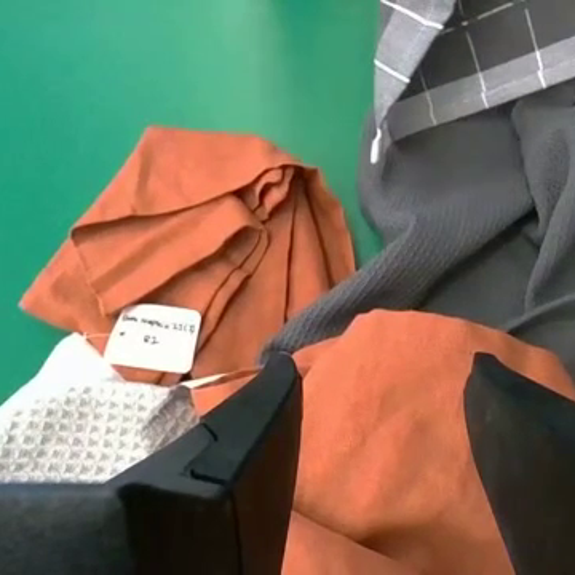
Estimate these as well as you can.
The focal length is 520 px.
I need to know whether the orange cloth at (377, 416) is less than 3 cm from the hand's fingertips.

No

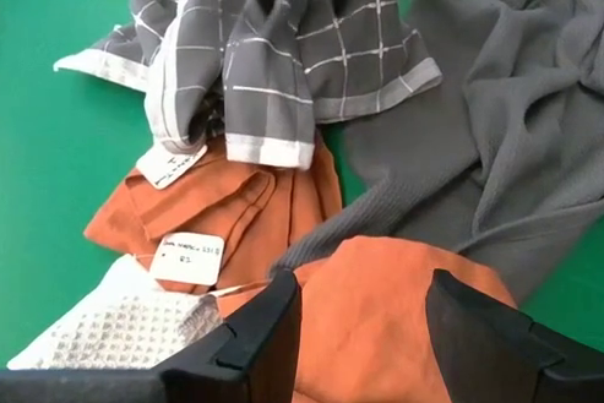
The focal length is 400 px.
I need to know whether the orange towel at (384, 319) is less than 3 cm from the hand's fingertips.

No

